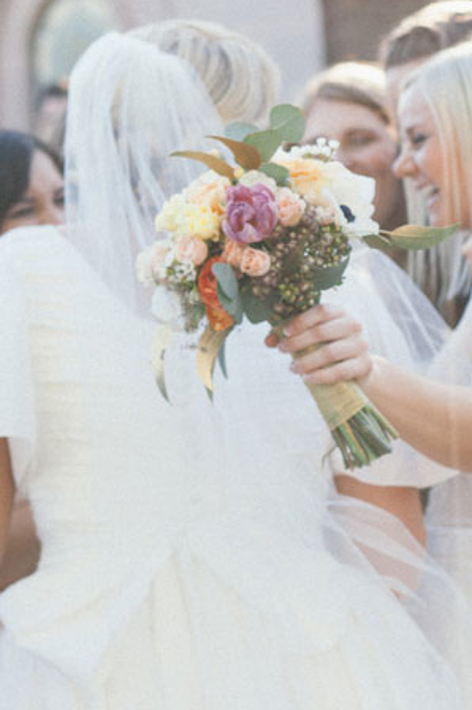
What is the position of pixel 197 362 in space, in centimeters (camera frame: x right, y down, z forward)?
(-5, 1, 191)

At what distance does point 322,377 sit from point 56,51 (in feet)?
45.3

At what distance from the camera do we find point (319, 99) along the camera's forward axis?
337 centimetres

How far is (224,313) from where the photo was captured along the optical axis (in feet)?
6.14

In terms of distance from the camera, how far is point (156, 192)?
6.94 feet

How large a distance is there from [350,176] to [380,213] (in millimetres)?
1318

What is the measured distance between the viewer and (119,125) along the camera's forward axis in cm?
212

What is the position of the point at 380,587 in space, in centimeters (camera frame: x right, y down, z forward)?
(19, 31, 215)

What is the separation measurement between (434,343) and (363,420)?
1.80 feet

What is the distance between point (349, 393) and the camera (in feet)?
6.37

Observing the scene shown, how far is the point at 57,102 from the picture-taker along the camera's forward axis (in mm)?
6176

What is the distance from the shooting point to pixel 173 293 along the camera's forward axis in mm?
1887

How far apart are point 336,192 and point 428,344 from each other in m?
0.61

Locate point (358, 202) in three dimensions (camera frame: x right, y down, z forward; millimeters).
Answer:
(152, -189, 1945)

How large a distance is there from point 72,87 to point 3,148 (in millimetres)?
653

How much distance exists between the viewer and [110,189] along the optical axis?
6.87ft

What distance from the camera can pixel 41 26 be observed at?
15.3 m

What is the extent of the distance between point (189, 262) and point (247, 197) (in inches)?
4.0
